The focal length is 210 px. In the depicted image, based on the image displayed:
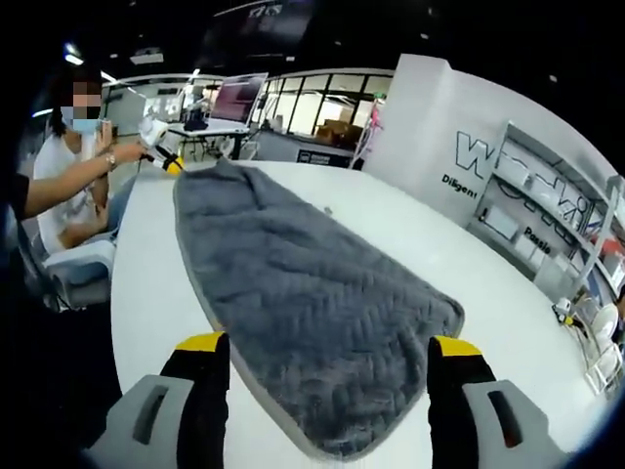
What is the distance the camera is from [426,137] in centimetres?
219.1

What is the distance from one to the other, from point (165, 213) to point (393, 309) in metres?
0.422

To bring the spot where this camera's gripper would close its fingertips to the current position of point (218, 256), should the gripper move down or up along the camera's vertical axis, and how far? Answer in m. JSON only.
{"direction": "up", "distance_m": 0.037}

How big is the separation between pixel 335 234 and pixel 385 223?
0.709 ft

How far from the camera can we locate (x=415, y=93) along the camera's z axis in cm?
203.3

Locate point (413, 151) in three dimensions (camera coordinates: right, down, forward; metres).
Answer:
(1.188, -1.190, 2.343)

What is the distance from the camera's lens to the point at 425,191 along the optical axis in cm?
243.0

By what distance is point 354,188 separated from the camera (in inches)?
31.09

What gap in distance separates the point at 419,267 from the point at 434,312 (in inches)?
5.56

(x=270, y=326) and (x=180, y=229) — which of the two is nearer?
(x=270, y=326)

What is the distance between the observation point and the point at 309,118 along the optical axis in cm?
437.2

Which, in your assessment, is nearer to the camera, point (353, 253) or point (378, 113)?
point (353, 253)

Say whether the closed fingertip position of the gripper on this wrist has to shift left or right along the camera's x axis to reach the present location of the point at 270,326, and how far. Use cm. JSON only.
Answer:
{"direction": "left", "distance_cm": 6.4}

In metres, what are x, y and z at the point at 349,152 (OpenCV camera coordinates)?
(0.371, -1.273, 2.727)

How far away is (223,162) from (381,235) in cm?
55.3

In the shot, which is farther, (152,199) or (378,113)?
(378,113)

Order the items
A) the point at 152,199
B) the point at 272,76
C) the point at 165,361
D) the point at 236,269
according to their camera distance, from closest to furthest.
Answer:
the point at 165,361
the point at 236,269
the point at 152,199
the point at 272,76

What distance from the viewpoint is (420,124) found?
2165 millimetres

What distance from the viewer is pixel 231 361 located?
152 millimetres

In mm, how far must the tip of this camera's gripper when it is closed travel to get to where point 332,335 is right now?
86

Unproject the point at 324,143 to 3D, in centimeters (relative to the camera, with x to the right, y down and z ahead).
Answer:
(2.3, -134.2, 256.4)

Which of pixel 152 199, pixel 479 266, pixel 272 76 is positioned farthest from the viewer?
pixel 272 76

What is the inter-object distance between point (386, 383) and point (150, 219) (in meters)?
0.431

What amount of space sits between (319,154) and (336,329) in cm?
256.4

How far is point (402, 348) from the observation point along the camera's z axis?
205mm

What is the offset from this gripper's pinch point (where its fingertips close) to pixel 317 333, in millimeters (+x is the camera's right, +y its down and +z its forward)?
(-17, 39, 72)

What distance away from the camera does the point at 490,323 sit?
28.3 centimetres
